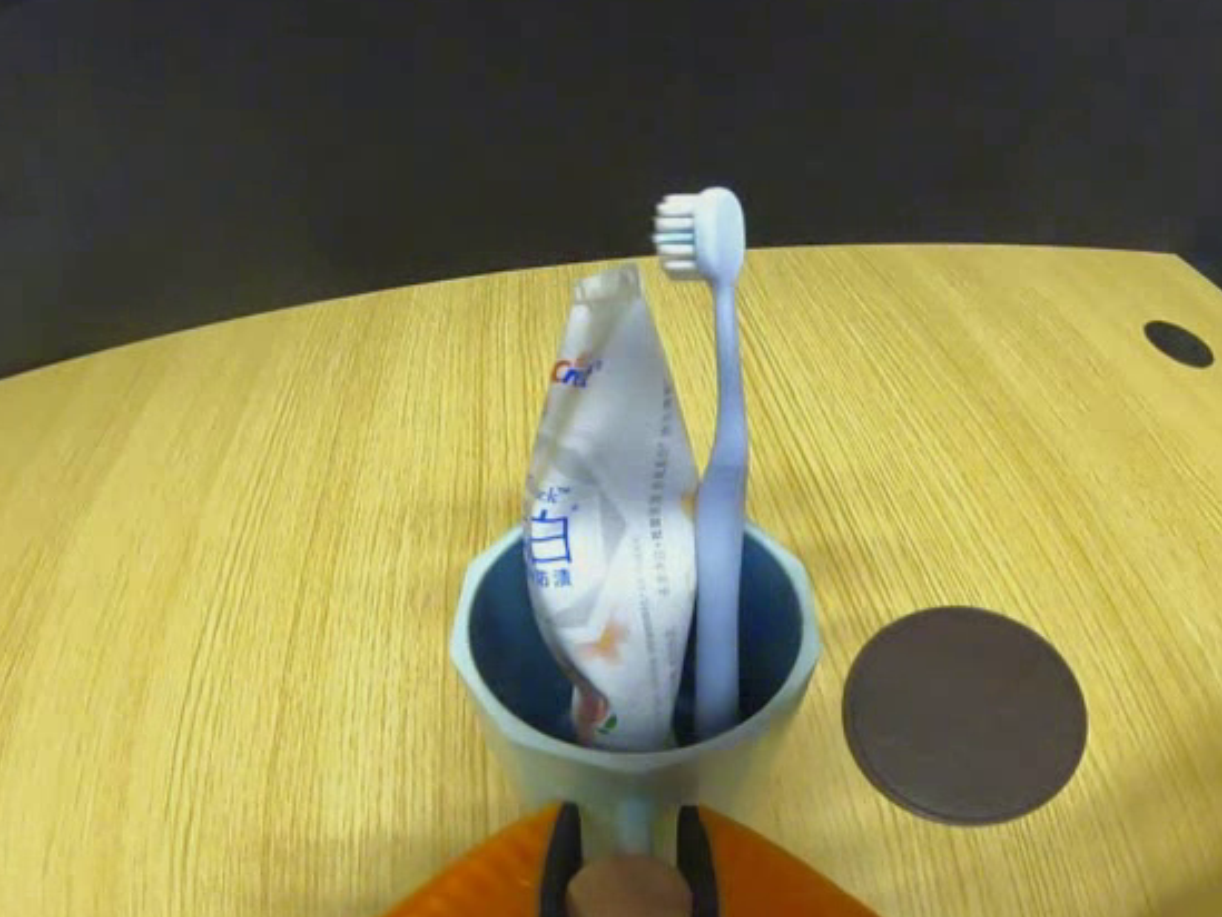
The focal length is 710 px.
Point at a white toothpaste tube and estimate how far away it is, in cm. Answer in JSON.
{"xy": [613, 464], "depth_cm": 13.6}
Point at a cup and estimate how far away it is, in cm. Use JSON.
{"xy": [622, 786], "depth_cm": 13.2}
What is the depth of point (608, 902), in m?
0.10
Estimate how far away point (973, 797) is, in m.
0.20
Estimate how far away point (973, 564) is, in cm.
26.5
